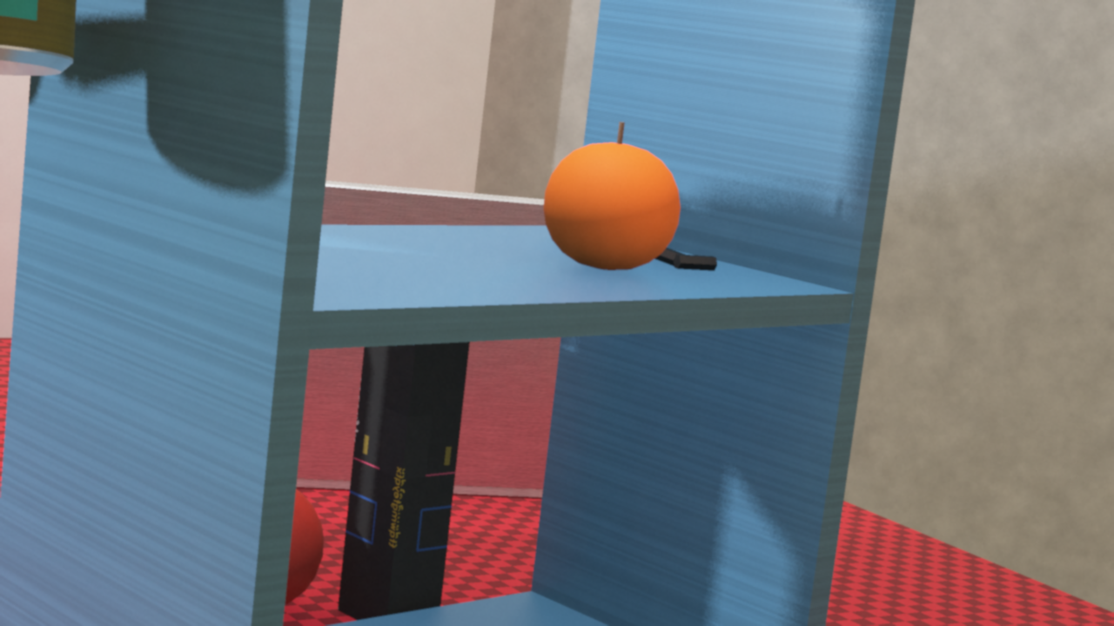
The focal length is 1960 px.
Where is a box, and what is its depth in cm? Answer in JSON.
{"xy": [402, 478], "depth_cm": 103.3}
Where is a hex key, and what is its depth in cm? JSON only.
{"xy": [687, 261], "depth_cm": 94.7}
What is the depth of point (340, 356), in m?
1.279
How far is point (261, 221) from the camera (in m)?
0.715
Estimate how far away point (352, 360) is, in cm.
128.2
